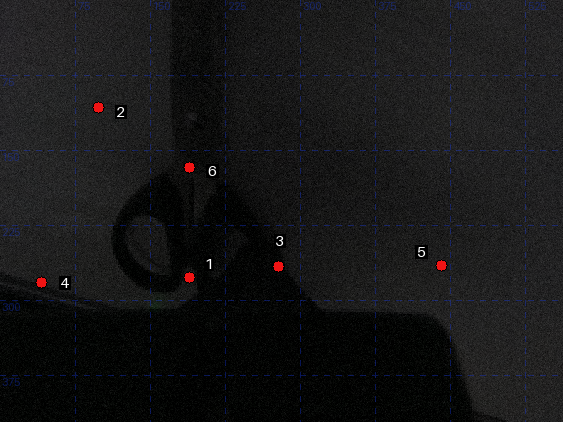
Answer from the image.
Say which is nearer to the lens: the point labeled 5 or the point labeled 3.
point labeled 3
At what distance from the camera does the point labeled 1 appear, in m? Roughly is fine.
0.17
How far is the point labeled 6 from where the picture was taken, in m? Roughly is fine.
0.12
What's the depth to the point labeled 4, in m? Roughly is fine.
0.19
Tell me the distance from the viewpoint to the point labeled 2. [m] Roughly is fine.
0.12
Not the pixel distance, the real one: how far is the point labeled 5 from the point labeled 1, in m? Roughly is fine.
0.12
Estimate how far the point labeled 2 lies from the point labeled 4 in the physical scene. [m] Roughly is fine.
0.13
